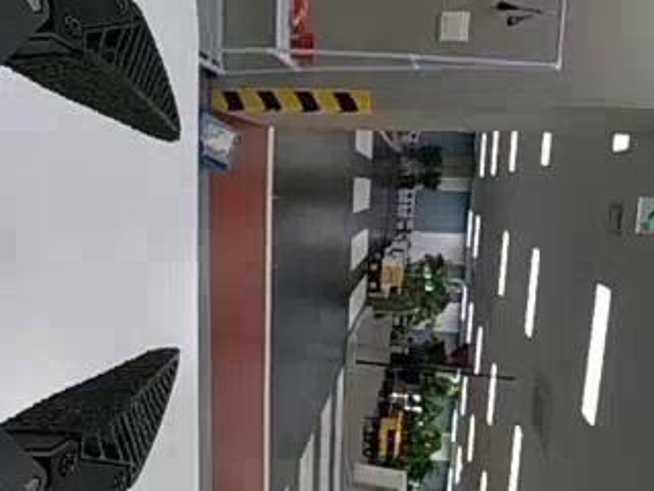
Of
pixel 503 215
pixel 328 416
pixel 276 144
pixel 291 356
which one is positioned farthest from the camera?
pixel 503 215

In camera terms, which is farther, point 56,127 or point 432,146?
point 432,146

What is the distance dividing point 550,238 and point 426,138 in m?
8.475

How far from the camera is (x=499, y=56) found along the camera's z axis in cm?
189.1

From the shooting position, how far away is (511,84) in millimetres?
1893

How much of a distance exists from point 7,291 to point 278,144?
10.103 ft

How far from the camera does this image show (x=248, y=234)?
2.814 metres

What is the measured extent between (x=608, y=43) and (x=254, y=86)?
158.0 centimetres

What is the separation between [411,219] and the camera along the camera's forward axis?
1348.4cm

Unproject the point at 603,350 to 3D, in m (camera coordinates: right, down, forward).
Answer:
(2.410, 0.917, 3.696)

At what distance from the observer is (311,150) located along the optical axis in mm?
4239

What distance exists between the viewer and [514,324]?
7.181m

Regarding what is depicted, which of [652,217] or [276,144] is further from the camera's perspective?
[276,144]

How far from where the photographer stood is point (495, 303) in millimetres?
8944

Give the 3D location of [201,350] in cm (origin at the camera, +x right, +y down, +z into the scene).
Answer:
(-63.7, 53.8, 229.9)

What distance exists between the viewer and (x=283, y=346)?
145.92 inches

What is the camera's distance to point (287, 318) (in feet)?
12.413

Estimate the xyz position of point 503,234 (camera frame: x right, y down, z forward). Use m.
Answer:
(3.510, -0.224, 8.574)

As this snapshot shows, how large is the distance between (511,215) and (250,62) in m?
6.950

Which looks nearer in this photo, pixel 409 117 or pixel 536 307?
pixel 409 117

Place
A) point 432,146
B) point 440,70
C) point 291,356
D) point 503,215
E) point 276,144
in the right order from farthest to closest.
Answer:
point 432,146 > point 503,215 > point 291,356 > point 276,144 > point 440,70

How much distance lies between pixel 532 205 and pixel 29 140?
699.3 centimetres

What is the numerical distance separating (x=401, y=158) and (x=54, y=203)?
1365.6cm
